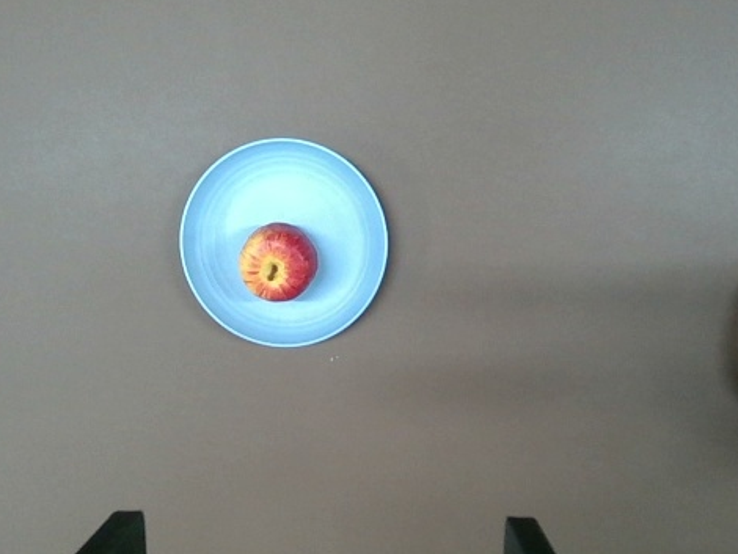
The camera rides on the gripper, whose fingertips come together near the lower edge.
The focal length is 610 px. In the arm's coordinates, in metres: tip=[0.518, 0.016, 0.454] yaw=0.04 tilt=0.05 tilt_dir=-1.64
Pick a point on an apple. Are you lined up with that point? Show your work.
Apple: pixel (277, 261)
Spot straight below the gripper: (357, 320)
Offset right in the picture ≈ -0.071 m
Offset up in the picture ≈ 0.063 m
Picture right, in the arm's axes = (cos(yaw), sin(yaw)) = (cos(0.04), sin(0.04)) = (0.999, 0.040)
Picture up, in the arm's axes = (-sin(yaw), cos(yaw)) = (-0.040, 0.999)
Move = offset right * picture right + offset up * picture up = -0.071 * (0.999, 0.040) + 0.063 * (-0.040, 0.999) = (-0.073, 0.060) m
New position = tip + move = (0.518, 0.016) + (-0.073, 0.060) = (0.445, 0.076) m
Length of the move = sqrt((-0.073)^2 + 0.060^2) = 0.094 m
Lined up (within 0.02 m)? 0.094 >= 0.02, so no
